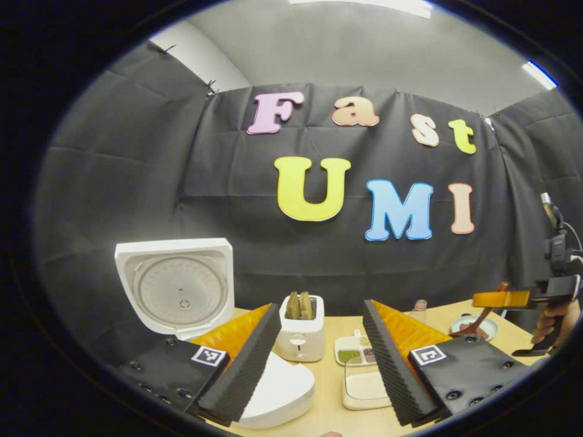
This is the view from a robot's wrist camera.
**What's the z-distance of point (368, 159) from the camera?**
85.9cm

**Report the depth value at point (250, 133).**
94.7cm

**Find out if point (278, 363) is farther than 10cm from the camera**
yes

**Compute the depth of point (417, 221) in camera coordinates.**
81.0cm

